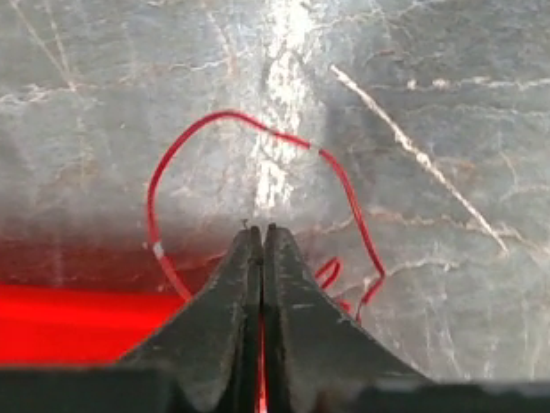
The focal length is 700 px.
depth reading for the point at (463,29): 16.7cm
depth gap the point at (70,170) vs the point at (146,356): 12.2cm
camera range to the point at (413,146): 18.1cm
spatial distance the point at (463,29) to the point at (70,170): 11.8cm
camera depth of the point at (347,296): 20.2cm
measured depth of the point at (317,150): 18.7cm
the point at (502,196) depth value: 18.1cm
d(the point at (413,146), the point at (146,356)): 11.4cm
